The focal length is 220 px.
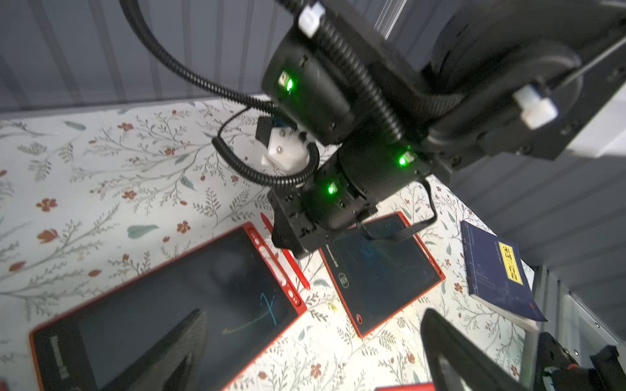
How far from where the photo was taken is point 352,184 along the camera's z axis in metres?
0.16

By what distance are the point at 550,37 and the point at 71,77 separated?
526 millimetres

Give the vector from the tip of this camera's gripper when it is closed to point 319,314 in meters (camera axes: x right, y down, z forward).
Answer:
(0.009, 0.100, 0.197)

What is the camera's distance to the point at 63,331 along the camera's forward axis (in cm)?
19.8

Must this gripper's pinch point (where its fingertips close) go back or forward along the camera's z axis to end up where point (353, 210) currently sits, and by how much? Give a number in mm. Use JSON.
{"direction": "forward", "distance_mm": 77}

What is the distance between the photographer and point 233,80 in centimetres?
49.4

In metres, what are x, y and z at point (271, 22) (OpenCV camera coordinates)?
(-0.085, -0.332, 0.454)

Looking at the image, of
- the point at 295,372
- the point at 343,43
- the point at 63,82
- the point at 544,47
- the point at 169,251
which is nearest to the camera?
the point at 544,47

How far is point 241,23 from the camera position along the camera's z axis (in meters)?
0.42

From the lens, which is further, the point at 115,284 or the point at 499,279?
the point at 499,279

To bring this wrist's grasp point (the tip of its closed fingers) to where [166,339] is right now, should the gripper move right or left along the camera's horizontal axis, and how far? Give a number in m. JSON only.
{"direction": "left", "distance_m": 0.050}

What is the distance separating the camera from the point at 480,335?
1.206 ft

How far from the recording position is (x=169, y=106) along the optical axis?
40.2 centimetres

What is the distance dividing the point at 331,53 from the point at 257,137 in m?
0.14

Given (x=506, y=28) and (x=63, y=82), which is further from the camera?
(x=63, y=82)

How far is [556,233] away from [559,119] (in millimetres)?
658

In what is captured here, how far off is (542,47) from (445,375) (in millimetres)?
119

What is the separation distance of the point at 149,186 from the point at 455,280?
53.9cm

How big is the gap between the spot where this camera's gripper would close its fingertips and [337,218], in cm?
9.1

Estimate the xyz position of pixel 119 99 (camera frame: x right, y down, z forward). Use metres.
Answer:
(-0.342, -0.157, 0.387)

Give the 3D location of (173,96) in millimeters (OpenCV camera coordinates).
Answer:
(-281, -184, 441)

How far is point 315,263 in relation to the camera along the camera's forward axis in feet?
1.09

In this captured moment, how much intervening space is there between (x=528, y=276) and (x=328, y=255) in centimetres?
50.5

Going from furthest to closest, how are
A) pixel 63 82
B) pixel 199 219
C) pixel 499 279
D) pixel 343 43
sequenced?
1. pixel 499 279
2. pixel 63 82
3. pixel 199 219
4. pixel 343 43

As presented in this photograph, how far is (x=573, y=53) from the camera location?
0.08 meters

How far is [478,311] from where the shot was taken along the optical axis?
39.6 cm

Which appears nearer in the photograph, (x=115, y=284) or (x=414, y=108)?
(x=414, y=108)
